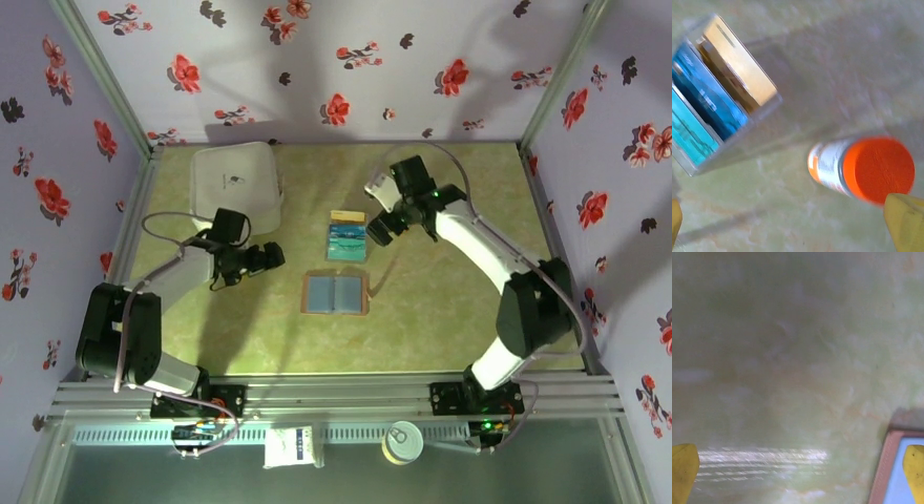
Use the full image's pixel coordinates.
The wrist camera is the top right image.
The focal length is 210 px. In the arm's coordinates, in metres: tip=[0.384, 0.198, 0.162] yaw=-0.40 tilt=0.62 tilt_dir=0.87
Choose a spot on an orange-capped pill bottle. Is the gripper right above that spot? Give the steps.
Orange-capped pill bottle: pixel (869, 169)
Spot straight below the gripper: (755, 177)
Gap right in the image ≈ 0.076 m
Gap up in the image ≈ 0.011 m
Image right, in the arm's axes = (cos(yaw), sin(yaw)) = (cos(-0.40), sin(-0.40)) = (0.921, -0.389)
Image up, in the arm's axes = (-sin(yaw), cos(yaw)) = (0.389, 0.921)
Move = gap right × image right + gap up × image up = 0.076 × (0.921, -0.389) + 0.011 × (0.389, 0.921) = (0.074, -0.019) m
New position = tip + move = (0.384, 0.198) + (0.074, -0.019) = (0.458, 0.179) m
Distance to move = √(0.074² + (-0.019)²) = 0.076 m
Lined up (within 0.02 m)? 0.076 ≥ 0.02, so no
